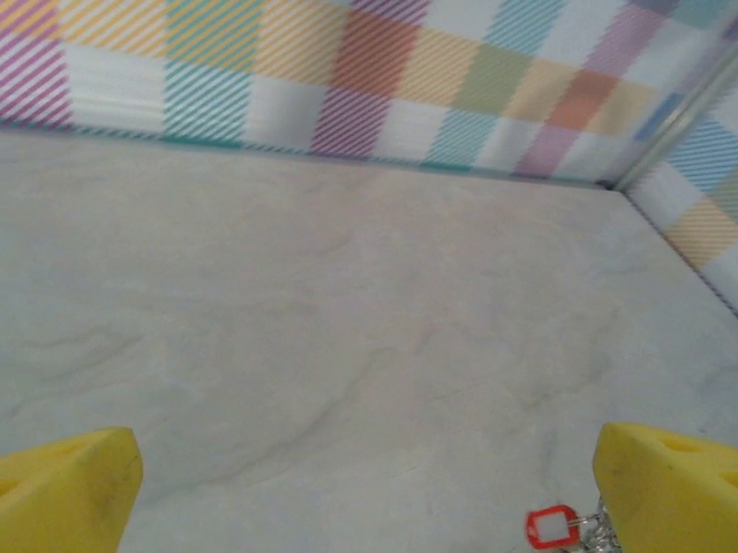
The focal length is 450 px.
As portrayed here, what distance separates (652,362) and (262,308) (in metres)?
0.45

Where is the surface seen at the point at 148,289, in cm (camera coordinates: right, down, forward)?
(-17.3, 0.9, 36.3)

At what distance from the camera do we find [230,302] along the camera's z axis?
381mm

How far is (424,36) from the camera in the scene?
20.27 inches

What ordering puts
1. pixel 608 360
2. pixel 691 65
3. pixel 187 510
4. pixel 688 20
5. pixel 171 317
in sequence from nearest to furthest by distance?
pixel 187 510, pixel 171 317, pixel 608 360, pixel 688 20, pixel 691 65

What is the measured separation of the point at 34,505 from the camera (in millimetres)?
65

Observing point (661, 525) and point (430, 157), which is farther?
point (430, 157)

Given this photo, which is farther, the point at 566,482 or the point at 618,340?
the point at 618,340

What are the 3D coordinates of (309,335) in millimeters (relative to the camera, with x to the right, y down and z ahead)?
(-45, 49, 386)

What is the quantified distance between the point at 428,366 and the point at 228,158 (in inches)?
12.37

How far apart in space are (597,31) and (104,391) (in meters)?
0.68

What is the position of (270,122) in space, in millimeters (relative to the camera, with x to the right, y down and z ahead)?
(-109, -185, 537)

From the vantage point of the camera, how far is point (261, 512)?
0.28m

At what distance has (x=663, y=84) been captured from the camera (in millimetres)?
697

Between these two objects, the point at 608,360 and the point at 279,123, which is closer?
the point at 608,360

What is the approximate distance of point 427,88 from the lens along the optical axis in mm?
568

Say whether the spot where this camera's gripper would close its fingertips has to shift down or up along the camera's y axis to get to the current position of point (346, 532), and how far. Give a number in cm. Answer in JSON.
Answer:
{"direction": "down", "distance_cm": 13.1}

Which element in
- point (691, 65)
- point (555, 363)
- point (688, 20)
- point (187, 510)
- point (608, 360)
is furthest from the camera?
point (691, 65)

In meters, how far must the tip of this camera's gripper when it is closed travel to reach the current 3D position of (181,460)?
0.24

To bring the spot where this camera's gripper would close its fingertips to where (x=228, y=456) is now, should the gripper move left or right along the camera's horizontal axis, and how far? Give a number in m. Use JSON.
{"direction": "left", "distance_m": 0.090}

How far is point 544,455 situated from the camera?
0.38 meters

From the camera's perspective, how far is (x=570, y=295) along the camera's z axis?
0.55 m

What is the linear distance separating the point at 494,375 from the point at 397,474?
14.6cm

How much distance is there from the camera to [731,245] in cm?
70.0

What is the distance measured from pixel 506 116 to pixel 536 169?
0.15 m

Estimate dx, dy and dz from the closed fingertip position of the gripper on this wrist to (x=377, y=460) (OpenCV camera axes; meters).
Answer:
(0.010, 0.099, 0.241)

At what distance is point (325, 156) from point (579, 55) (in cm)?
36.7
